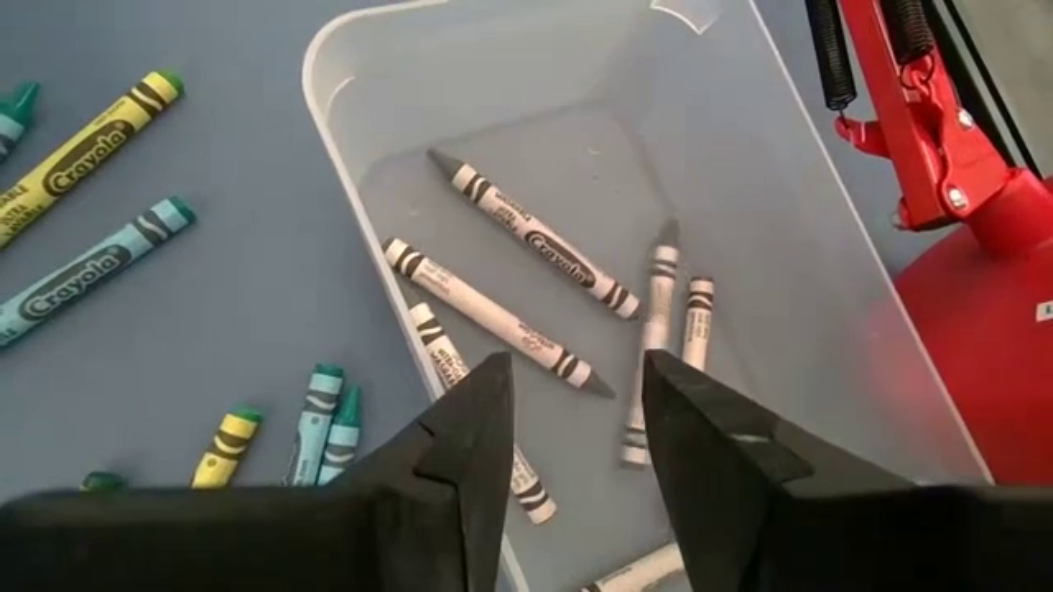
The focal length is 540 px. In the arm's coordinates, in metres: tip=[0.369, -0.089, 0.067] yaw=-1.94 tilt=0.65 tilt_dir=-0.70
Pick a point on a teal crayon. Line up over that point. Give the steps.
Teal crayon: pixel (346, 430)
Spot straight below the gripper: (506, 402)
Gap right in the image ≈ -0.048 m
Gap up in the image ≈ -0.008 m
Image right, in the arm's axes = (cos(yaw), sin(yaw)) = (cos(-1.94), sin(-1.94)) = (-0.361, -0.933)
Image up, in the arm's axes = (-sin(yaw), cos(yaw)) = (0.933, -0.361)
Move = gap right * image right + gap up * image up = -0.048 * (-0.361, -0.933) + (-0.008) * (0.933, -0.361) = (0.010, 0.048) m
Goal = tip + move = (0.369, -0.089) + (0.010, 0.048) = (0.379, -0.041) m
Distance to move = sqrt(0.010^2 + 0.048^2) = 0.049 m
Lined up before moving (within 0.02 m)? 0.049 >= 0.02, so no
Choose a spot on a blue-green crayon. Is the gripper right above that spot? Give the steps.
Blue-green crayon: pixel (45, 298)
Spot straight below the gripper: (506, 402)
Gap right in the image ≈ -0.130 m
Gap up in the image ≈ 0.026 m
Image right, in the arm's axes = (cos(yaw), sin(yaw)) = (cos(-1.94), sin(-1.94)) = (-0.361, -0.933)
Image up, in the arm's axes = (-sin(yaw), cos(yaw)) = (0.933, -0.361)
Move = gap right * image right + gap up * image up = -0.130 * (-0.361, -0.933) + 0.026 * (0.933, -0.361) = (0.071, 0.112) m
Goal = tip + move = (0.369, -0.089) + (0.071, 0.112) = (0.440, 0.023) m
Distance to move = sqrt(0.071^2 + 0.112^2) = 0.133 m
Lined up (within 0.02 m)? 0.133 >= 0.02, so no
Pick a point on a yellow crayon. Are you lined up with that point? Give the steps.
Yellow crayon: pixel (71, 163)
Spot straight below the gripper: (506, 402)
Gap right in the image ≈ -0.129 m
Gap up in the image ≈ 0.065 m
Image right, in the arm's axes = (cos(yaw), sin(yaw)) = (cos(-1.94), sin(-1.94)) = (-0.361, -0.933)
Image up, in the arm's axes = (-sin(yaw), cos(yaw)) = (0.933, -0.361)
Move = gap right * image right + gap up * image up = -0.129 * (-0.361, -0.933) + 0.065 * (0.933, -0.361) = (0.107, 0.097) m
Goal = tip + move = (0.369, -0.089) + (0.107, 0.097) = (0.476, 0.008) m
Distance to move = sqrt(0.107^2 + 0.097^2) = 0.144 m
Lined up (within 0.02 m)? 0.144 >= 0.02, so no
